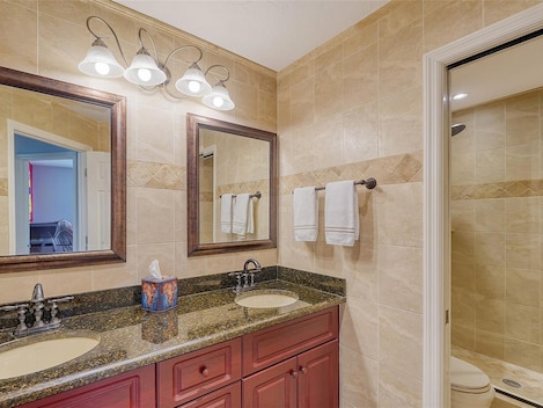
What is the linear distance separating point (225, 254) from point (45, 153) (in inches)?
42.8

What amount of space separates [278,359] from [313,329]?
0.89 feet

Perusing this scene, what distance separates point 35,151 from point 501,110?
3.31 m

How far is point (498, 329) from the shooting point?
2.64 metres

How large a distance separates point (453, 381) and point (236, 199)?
1.70m

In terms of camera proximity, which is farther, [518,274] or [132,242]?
[518,274]

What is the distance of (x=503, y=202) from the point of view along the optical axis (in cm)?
259

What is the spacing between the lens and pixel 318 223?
1.83 metres

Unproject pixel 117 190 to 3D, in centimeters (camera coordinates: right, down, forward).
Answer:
(-77, -7, 137)

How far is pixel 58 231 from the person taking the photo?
4.04 ft

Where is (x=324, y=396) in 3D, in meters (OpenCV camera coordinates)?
(0.28, 1.06, 1.61)

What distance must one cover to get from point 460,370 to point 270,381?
54.2 inches

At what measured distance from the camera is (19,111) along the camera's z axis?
115 cm

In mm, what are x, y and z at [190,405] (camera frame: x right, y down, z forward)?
(-313, 762, 1069)

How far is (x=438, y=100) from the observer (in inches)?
52.6

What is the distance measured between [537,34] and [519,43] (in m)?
0.05

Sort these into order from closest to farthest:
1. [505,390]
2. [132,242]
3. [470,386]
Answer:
[132,242]
[470,386]
[505,390]

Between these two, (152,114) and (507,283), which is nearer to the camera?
(152,114)

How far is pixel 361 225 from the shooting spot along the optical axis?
1.62 m

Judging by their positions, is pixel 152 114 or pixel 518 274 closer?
pixel 152 114

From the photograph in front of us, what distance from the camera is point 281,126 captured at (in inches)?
82.4

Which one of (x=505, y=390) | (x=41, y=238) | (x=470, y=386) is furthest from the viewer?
(x=505, y=390)

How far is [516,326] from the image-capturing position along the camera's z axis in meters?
2.55
